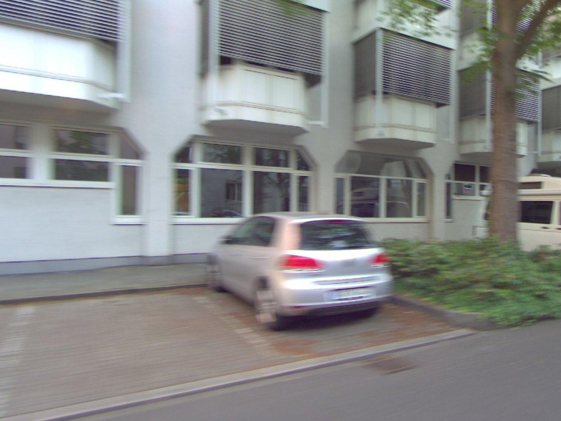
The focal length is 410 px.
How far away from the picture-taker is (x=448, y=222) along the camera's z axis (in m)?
14.8

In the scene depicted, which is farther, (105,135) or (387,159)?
(387,159)

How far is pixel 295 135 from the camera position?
1165 cm

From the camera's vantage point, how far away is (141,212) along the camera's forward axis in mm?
10117

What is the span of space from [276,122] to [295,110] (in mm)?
549

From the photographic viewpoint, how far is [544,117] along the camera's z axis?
1604 centimetres

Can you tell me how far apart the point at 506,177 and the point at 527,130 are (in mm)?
11663

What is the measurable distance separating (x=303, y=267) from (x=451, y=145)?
11456 mm

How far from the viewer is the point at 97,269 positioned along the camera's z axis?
924 cm

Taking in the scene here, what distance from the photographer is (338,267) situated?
5.16 metres

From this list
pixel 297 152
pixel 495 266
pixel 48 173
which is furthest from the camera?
pixel 297 152

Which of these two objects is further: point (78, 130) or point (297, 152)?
point (297, 152)

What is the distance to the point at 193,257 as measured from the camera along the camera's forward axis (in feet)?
35.2

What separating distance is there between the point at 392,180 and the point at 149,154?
361 inches

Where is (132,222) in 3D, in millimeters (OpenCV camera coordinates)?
(-3460, 272, 10061)

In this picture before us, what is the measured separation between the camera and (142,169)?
1013 centimetres

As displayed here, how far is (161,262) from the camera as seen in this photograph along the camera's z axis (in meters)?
10.0

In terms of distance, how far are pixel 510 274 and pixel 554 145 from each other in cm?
1304

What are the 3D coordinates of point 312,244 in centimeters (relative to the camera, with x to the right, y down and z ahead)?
(39, 39, 503)

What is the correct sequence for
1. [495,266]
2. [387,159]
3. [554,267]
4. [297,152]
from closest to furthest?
[495,266] → [554,267] → [297,152] → [387,159]

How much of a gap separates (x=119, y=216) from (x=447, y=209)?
429 inches

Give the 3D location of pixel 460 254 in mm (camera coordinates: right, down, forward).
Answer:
(3514, 819, 7832)

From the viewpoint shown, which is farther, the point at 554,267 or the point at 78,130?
the point at 78,130
